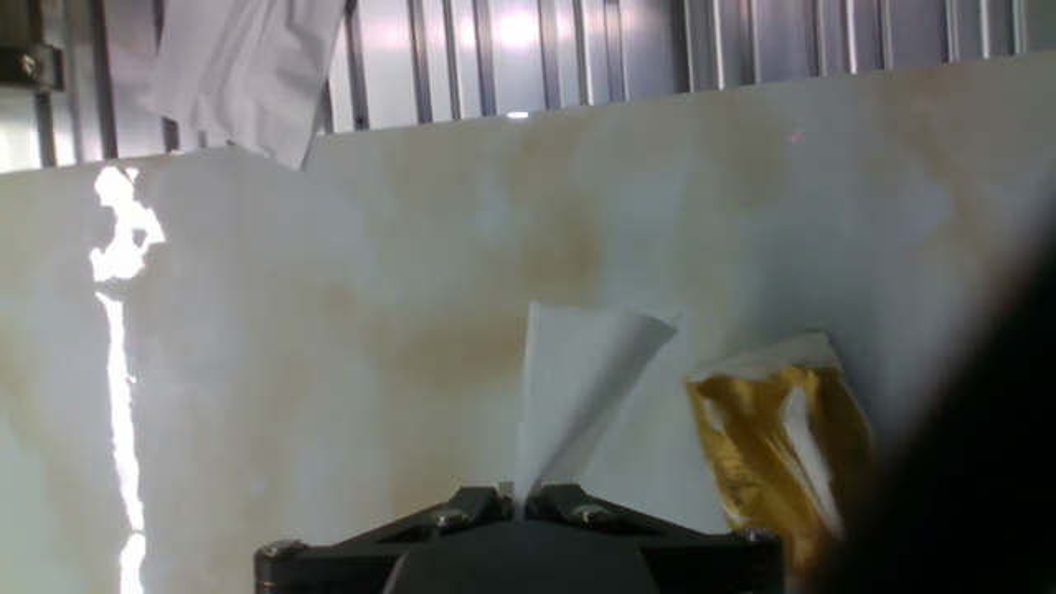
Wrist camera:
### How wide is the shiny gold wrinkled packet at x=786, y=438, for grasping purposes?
9.1 cm

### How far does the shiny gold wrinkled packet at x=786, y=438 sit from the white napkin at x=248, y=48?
38.3 cm

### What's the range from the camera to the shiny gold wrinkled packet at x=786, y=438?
40.0 cm

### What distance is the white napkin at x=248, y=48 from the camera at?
45.0 cm

